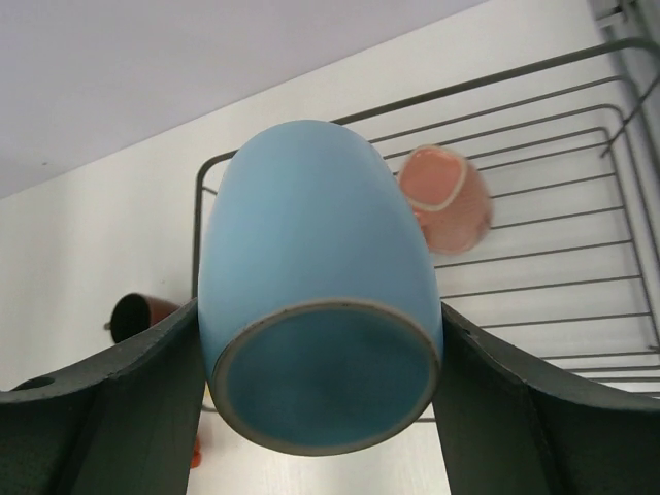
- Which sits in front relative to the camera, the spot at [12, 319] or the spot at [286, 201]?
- the spot at [286, 201]
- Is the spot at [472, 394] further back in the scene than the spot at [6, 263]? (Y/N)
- N
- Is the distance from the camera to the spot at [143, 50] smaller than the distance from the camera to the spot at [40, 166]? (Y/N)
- Y
